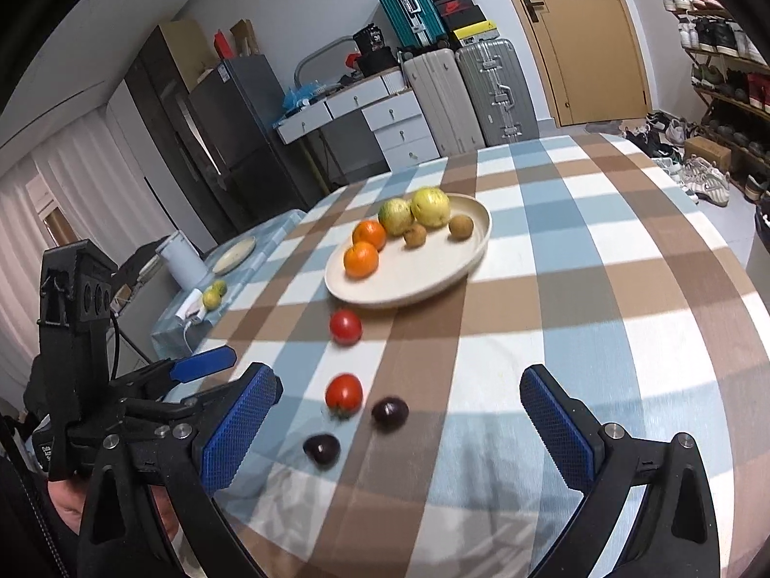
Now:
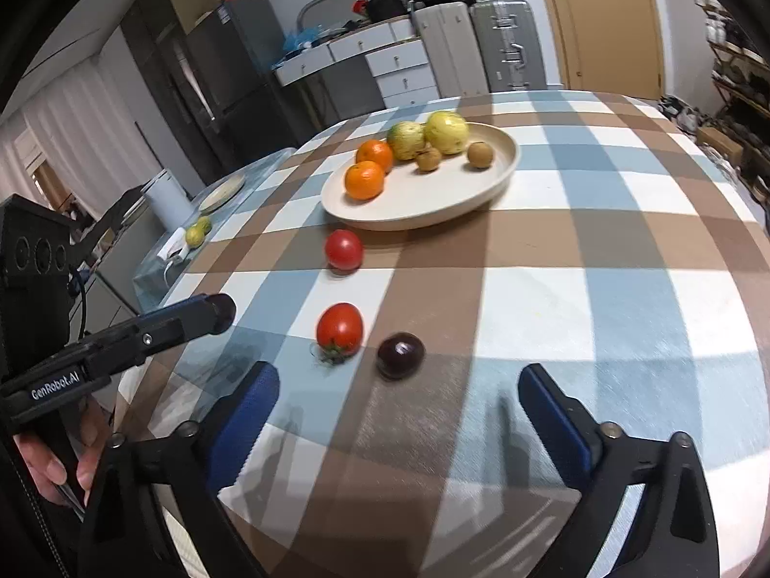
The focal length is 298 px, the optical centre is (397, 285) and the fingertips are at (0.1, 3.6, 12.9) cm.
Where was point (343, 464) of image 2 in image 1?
[349, 496]
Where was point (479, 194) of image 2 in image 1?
[457, 270]
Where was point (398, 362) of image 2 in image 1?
[386, 418]
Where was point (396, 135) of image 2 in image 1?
[386, 213]
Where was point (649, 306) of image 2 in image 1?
[602, 357]
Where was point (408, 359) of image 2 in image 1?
[394, 416]
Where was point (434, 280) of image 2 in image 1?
[418, 350]
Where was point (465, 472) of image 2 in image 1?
[440, 500]
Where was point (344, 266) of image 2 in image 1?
[346, 340]
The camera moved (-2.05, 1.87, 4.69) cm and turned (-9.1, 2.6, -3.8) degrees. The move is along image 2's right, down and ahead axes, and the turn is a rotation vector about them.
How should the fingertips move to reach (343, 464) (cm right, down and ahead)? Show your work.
In image 1: (349, 496)
Lens distortion: too large to triangulate
Depth by eye ~ 13.2 cm
Right of the camera ~ -2.8 cm
Down from the camera ~ 9.2 cm
Offset = (right, down, depth) - fingertips = (-2.8, 9.2, 13.2) - (0.1, 3.6, 12.9) = (-2.9, 5.6, 0.3) cm
Between the fingers? no
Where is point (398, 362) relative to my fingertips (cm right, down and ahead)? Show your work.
In image 1: (386, 418)
Lens distortion: small
Corrected for the turn = (386, 418) rotated by (9.1, -2.6, 3.8) degrees = (367, 364)
Disparity in x = 367 - 398 = -31 px
Pixels from centre = 367 - 397 = -30 px
Depth = (focal length * move right - pixels from centre * move ahead) / disparity = (298 * (-2.05) - (-30) * 4.69) / (-31) = (-610.9 - (-140.7)) / (-31) = -470.2 / (-31) = 15.2 cm
Right of the camera = (x - centre x) * depth / focal length = (398 - 397) * 15.2 / 298 = 0.1 cm
Down from the camera = (y - centre y) * depth / focal length = (362 - 285) * 15.2 / 298 = 3.9 cm
Offset = (right, down, depth) - fingertips = (0.1, 3.9, 15.2) - (0.1, 3.6, 12.9) = (0.0, 0.3, 2.3) cm
Between the fingers? no
